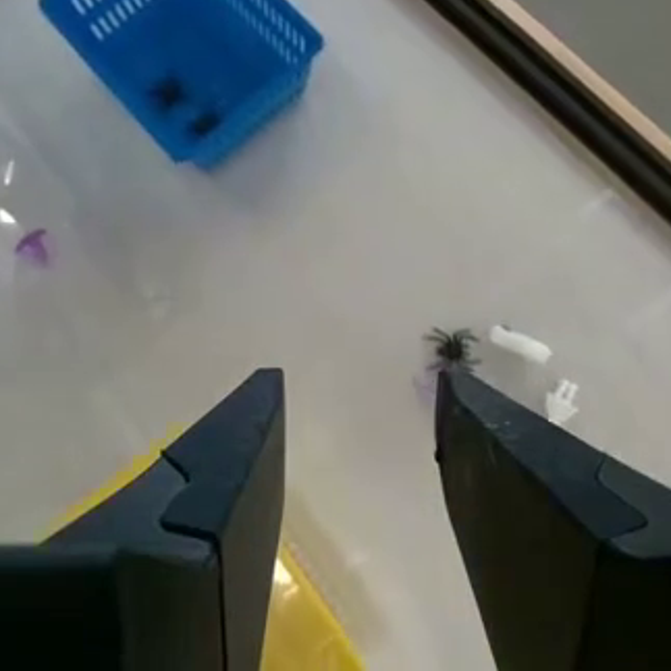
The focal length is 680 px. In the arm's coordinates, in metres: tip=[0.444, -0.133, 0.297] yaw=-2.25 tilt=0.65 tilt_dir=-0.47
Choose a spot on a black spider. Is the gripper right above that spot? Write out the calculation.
Black spider: pixel (455, 341)
Where the gripper would land: (407, 462)
Error right in the image ≈ 0.031 m
Error up in the image ≈ 0.070 m
Image right, in the arm's axes = (cos(yaw), sin(yaw)) = (cos(-2.25), sin(-2.25)) = (-0.628, -0.778)
Image up, in the arm's axes = (-sin(yaw), cos(yaw)) = (0.778, -0.628)
Move = error right × image right + error up × image up = 0.031 × (-0.628, -0.778) + 0.070 × (0.778, -0.628) = (0.035, -0.068) m
New position = tip + move = (0.444, -0.133) + (0.035, -0.068) = (0.479, -0.201) m
Length of the move = √(0.035² + (-0.068)²) = 0.076 m
Lined up (within 0.02 m)? 0.076 ≥ 0.02, so no
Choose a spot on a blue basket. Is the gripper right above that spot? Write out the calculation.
Blue basket: pixel (179, 25)
Where the gripper would land: (407, 462)
Error right in the image ≈ -0.146 m
Error up in the image ≈ 0.292 m
Image right, in the arm's axes = (cos(yaw), sin(yaw)) = (cos(-2.25), sin(-2.25)) = (-0.628, -0.778)
Image up, in the arm's axes = (-sin(yaw), cos(yaw)) = (0.778, -0.628)
Move = error right × image right + error up × image up = -0.146 × (-0.628, -0.778) + 0.292 × (0.778, -0.628) = (0.319, -0.070) m
New position = tip + move = (0.444, -0.133) + (0.319, -0.070) = (0.763, -0.203) m
Length of the move = √(0.319² + (-0.070)²) = 0.327 m
Lined up (within 0.02 m)? 0.327 ≥ 0.02, so no
